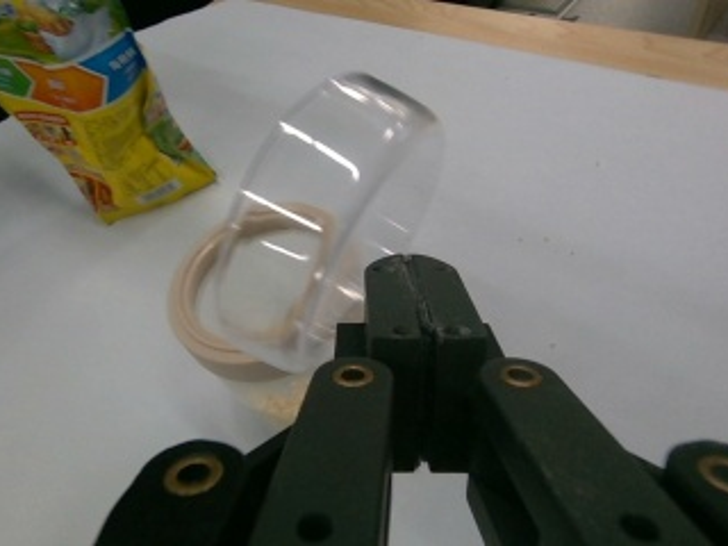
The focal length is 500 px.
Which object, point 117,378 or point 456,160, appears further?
point 456,160

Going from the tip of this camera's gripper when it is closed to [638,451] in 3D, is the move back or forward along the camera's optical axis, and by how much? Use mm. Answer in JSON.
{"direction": "forward", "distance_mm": 102}

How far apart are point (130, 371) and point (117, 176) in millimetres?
139

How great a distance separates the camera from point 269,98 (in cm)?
44.9

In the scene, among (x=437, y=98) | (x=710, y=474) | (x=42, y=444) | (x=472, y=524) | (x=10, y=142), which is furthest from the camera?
(x=10, y=142)

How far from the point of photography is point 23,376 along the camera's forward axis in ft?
1.031

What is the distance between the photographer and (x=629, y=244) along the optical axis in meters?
0.279

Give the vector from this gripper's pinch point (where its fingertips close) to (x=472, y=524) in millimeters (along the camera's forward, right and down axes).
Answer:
(99, 37, 102)

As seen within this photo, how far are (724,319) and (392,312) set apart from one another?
23.2cm

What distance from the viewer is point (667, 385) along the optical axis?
22.9cm

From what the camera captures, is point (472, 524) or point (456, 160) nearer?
point (472, 524)

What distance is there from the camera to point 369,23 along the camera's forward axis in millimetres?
496

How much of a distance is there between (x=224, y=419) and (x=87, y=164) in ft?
0.684

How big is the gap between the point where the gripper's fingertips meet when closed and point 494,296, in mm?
177

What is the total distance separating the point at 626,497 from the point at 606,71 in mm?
403

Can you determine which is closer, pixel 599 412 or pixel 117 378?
pixel 599 412

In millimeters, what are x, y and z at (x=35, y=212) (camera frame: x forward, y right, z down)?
(416, -277, -51)

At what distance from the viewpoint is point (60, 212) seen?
1.342 ft

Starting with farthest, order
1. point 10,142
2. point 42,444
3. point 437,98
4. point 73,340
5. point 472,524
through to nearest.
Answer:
point 10,142
point 437,98
point 73,340
point 42,444
point 472,524

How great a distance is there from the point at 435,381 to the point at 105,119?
1.029 ft

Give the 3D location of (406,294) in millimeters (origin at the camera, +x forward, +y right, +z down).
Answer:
(95, 8, 4)

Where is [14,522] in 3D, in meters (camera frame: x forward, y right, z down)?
(0.257, -0.182, 0.130)

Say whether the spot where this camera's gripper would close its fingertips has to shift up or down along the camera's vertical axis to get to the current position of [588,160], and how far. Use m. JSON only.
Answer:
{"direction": "up", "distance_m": 0.081}

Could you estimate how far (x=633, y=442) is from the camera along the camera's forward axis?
0.218 m

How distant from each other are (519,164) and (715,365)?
0.553 ft

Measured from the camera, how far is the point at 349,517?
0.048 metres

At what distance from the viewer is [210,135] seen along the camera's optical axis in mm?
433
